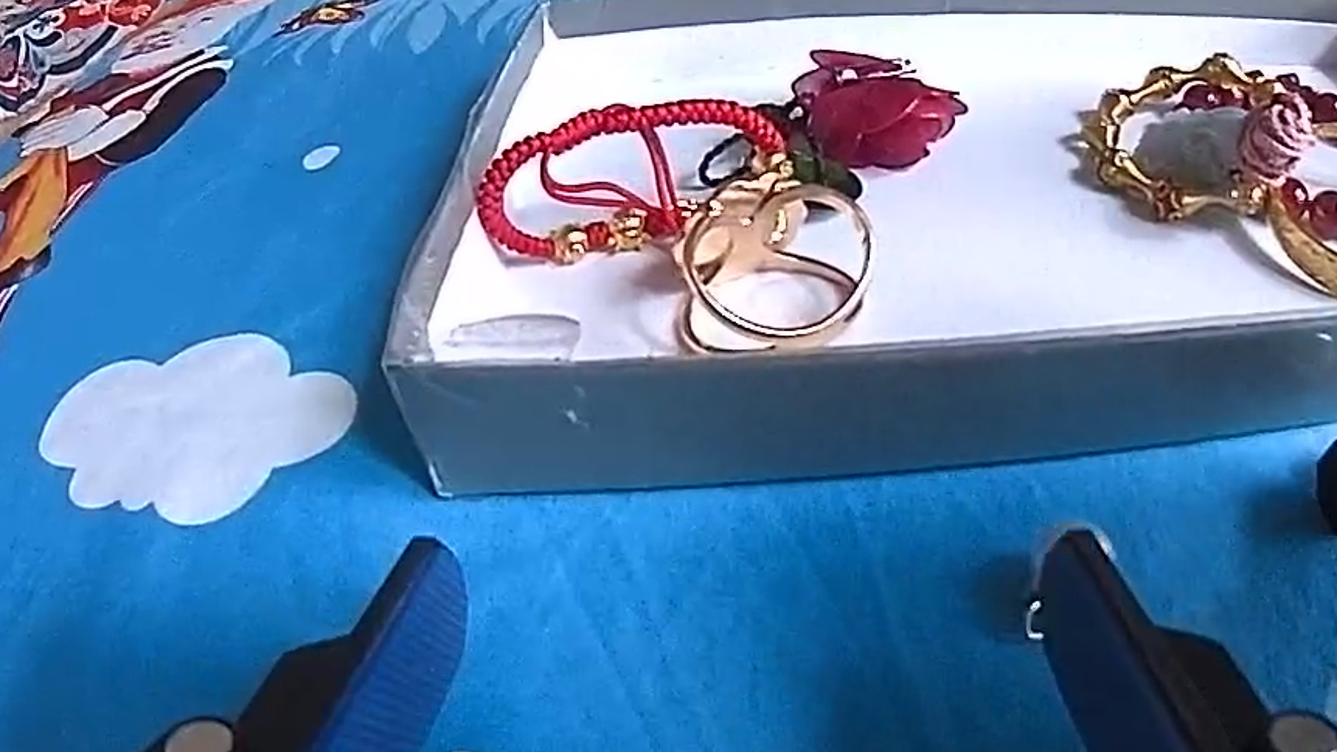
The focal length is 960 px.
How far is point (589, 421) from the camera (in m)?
0.155
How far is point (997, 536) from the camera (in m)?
0.156
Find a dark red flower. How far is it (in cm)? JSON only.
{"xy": [867, 109], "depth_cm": 23.6}
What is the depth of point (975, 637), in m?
0.141
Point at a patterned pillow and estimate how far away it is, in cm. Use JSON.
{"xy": [22, 45], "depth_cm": 51.6}
